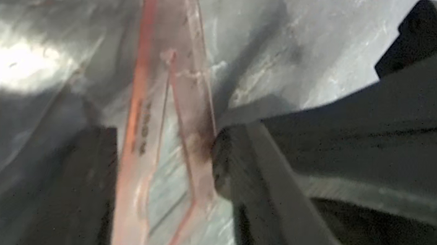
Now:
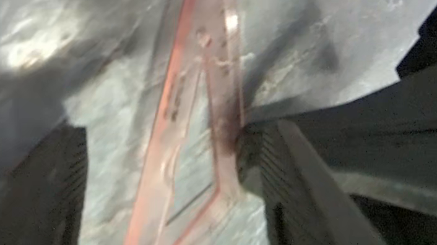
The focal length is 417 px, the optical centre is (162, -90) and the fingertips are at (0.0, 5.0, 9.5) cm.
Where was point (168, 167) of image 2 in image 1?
[140, 203]
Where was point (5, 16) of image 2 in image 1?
out of view
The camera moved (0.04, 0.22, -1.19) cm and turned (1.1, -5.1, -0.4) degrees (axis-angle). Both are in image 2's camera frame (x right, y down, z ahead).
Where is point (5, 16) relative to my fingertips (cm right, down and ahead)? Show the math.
Same point in image 1: out of view, so can't triangulate
Depth by eye ≈ 8.2 cm
Right of the camera = (x - centre x) · depth / focal length = (5 - 162) · 8.2 / 417 = -3.1 cm
Down from the camera = (y - centre y) · depth / focal length = (16 - (-90)) · 8.2 / 417 = 2.1 cm
From the fingertips = (right, down, depth) - fingertips = (-3.1, 2.1, 8.2) - (0.0, 5.0, 9.5) = (-3.1, -2.9, -1.3) cm
Between the fingers? no
